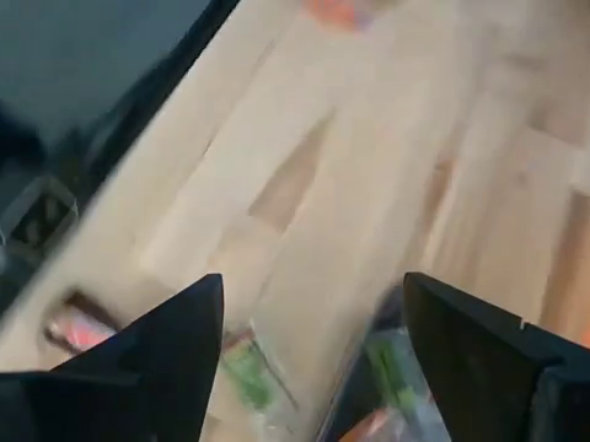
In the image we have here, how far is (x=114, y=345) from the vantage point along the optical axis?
65 millimetres

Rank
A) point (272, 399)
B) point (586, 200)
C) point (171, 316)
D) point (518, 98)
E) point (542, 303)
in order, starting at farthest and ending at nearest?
point (518, 98) → point (586, 200) → point (542, 303) → point (272, 399) → point (171, 316)

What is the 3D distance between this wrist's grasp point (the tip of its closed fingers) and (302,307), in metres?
0.160

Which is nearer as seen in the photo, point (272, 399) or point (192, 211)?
point (272, 399)

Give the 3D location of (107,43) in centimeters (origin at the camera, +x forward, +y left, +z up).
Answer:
(33.2, 15.9, 15.1)

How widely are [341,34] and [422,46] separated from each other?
2.83 inches

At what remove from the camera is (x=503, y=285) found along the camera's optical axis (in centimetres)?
27.9

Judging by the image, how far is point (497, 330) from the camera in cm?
7.2

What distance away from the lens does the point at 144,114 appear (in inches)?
12.19

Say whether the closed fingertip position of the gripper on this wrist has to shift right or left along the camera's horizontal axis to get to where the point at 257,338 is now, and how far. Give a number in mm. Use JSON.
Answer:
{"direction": "left", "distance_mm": 31}

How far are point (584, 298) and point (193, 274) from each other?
27.0 cm

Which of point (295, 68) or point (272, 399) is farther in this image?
point (295, 68)

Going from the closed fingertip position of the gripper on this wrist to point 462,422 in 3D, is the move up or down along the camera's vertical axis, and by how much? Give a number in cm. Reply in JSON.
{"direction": "down", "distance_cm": 2.1}

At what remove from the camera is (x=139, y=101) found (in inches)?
12.33

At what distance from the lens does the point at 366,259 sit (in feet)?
0.917

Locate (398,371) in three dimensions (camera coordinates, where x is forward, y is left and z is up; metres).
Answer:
(0.252, -0.065, -0.095)

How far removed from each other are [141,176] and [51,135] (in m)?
0.078

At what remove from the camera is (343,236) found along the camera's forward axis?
28.5cm

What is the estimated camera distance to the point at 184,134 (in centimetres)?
30.6

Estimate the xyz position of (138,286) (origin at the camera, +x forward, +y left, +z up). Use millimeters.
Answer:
(262, 105, -44)

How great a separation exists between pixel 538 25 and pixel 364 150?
219 millimetres

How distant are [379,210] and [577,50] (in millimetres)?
249

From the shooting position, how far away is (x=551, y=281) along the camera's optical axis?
0.283 meters

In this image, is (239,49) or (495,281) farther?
(239,49)

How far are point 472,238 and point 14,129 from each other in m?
0.354

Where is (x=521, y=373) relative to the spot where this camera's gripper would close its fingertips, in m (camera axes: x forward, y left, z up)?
(-0.046, -0.028, -0.005)

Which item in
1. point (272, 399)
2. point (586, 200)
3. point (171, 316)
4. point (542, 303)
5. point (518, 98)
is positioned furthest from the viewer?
point (518, 98)
